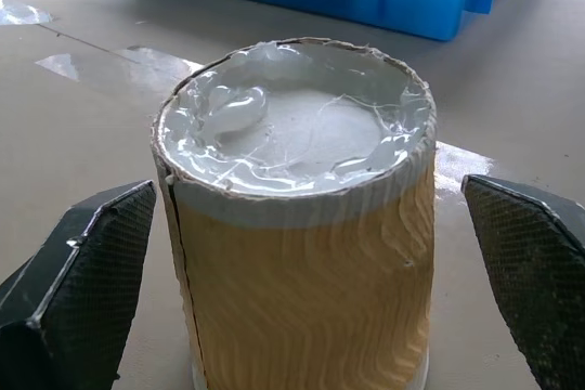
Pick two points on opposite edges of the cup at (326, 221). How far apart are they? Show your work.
Physical span ≈ 5.0 cm
Opposite edges: (168, 221), (433, 221)
Span in the image = 433 - 168 = 265 px
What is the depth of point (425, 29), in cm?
27.3
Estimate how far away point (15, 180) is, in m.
0.198
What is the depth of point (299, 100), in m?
0.093
